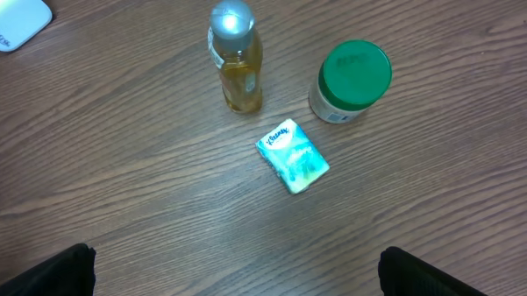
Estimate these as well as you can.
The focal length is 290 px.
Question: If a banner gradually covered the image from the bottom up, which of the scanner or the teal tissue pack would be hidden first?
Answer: the teal tissue pack

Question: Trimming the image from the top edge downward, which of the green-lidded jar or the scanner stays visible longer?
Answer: the green-lidded jar

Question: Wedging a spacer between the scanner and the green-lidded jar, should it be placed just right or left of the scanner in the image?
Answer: right

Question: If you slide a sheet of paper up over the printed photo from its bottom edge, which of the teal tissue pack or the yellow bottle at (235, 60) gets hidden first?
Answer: the teal tissue pack

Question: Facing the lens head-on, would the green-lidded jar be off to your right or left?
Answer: left

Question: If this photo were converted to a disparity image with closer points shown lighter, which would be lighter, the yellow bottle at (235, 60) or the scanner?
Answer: the yellow bottle

